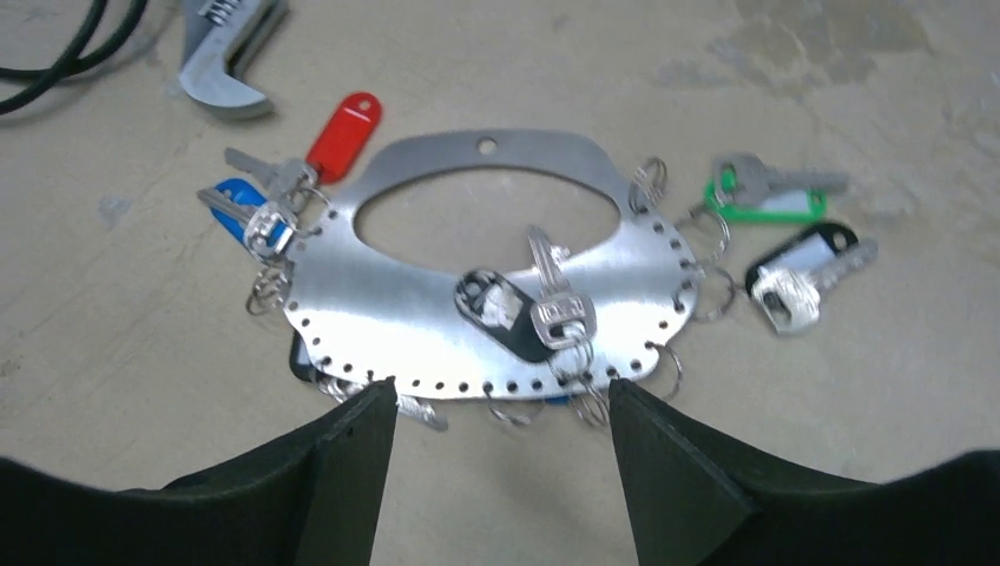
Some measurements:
[INFO] the black-tagged key at <494, 303> width: 2.2 cm
[INFO] physical length of the black-tagged key at <494, 303>: 4.2 cm
[INFO] distance the black-tagged key at <494, 303> to the red tag at <344, 135>: 10.7 cm
[INFO] the black-tagged key at <494, 303> distance from viewpoint: 21.2 cm
[INFO] the red tag real-world length: 4.6 cm
